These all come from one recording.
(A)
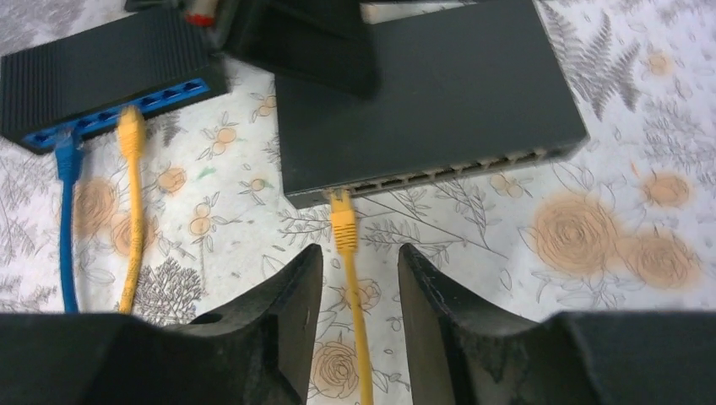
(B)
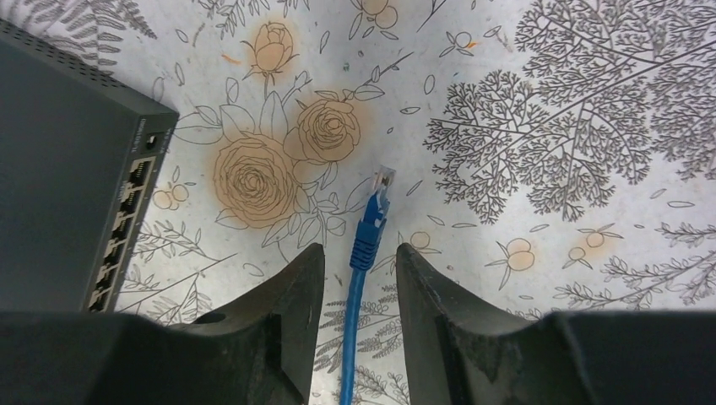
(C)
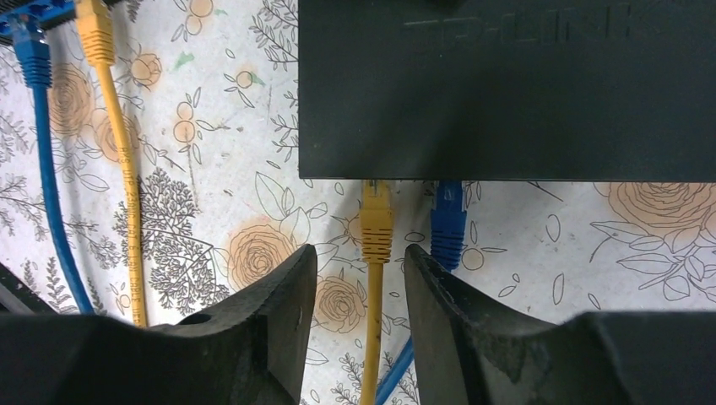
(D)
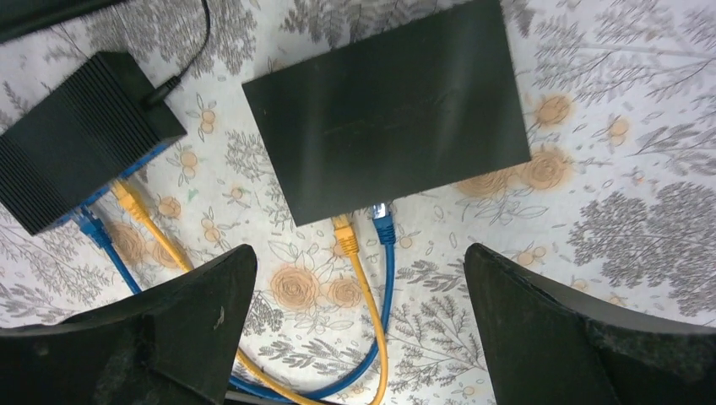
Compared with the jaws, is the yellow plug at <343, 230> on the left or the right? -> Left
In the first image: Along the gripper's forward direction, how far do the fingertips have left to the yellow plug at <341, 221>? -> 0.034 m
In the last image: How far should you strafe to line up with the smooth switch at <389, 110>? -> Right: 0.017 m
